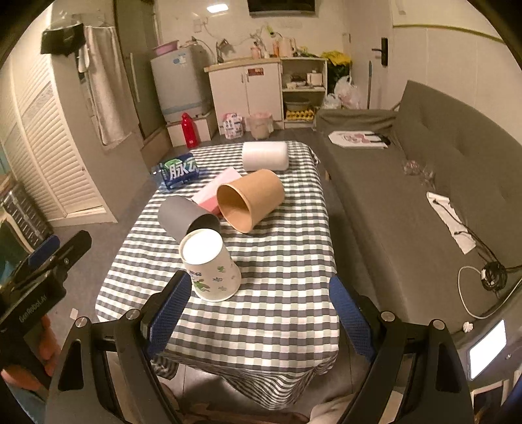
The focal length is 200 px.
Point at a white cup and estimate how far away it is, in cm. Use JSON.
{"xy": [265, 156], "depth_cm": 42.5}
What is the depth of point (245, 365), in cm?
18.7
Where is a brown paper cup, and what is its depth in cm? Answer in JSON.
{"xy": [250, 201], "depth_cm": 28.5}
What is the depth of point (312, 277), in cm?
25.9
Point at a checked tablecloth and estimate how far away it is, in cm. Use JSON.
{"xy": [281, 294], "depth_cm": 25.0}
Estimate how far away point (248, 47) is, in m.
1.633
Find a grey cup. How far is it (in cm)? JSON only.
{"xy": [186, 219], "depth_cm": 27.5}
